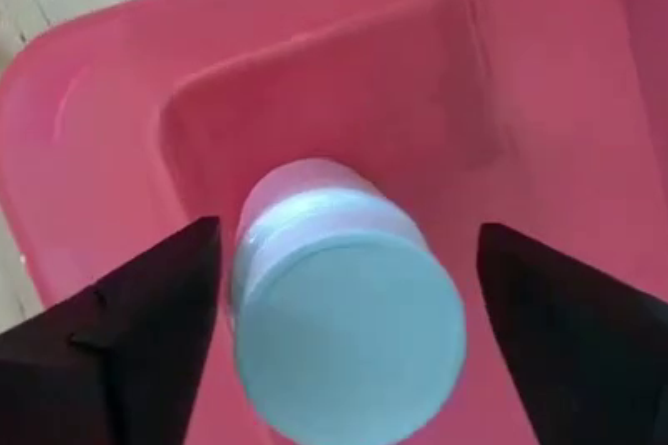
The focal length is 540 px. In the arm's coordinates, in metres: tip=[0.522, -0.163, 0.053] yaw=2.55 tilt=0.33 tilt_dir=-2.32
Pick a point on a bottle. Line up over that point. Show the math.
Bottle: pixel (347, 310)
Where the gripper would land: (360, 250)
Offset right in the picture ~ -0.006 m
Offset up in the picture ~ -0.003 m
Picture right, in the arm's axes = (cos(yaw), sin(yaw)) = (cos(2.55), sin(2.55)) = (-0.830, 0.558)
Picture up, in the arm's axes = (-sin(yaw), cos(yaw)) = (-0.558, -0.830)
Move = offset right * picture right + offset up * picture up = -0.006 * (-0.830, 0.558) + (-0.003) * (-0.558, -0.830) = (0.007, -0.001) m
Target = tip + move = (0.522, -0.163) + (0.007, -0.001) = (0.529, -0.164) m
Length of the move = sqrt(0.007**2 + (-0.001)**2) = 0.007 m
Lined up before moving (within 0.02 m)? 0.007 < 0.02, so yes
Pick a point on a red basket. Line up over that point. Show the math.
Red basket: pixel (573, 50)
Where the gripper would land: (360, 250)
Offset right in the picture ~ 0.068 m
Offset up in the picture ~ 0.048 m
Picture right, in the arm's axes = (cos(yaw), sin(yaw)) = (cos(2.55), sin(2.55)) = (-0.830, 0.558)
Picture up, in the arm's axes = (-sin(yaw), cos(yaw)) = (-0.558, -0.830)
Move = offset right * picture right + offset up * picture up = 0.068 * (-0.830, 0.558) + 0.048 * (-0.558, -0.830) = (-0.083, -0.002) m
Target = tip + move = (0.522, -0.163) + (-0.083, -0.002) = (0.439, -0.165) m
Length of the move = sqrt((-0.083)**2 + (-0.002)**2) = 0.083 m
Lined up before moving (within 0.02 m)? 0.083 >= 0.02, so no
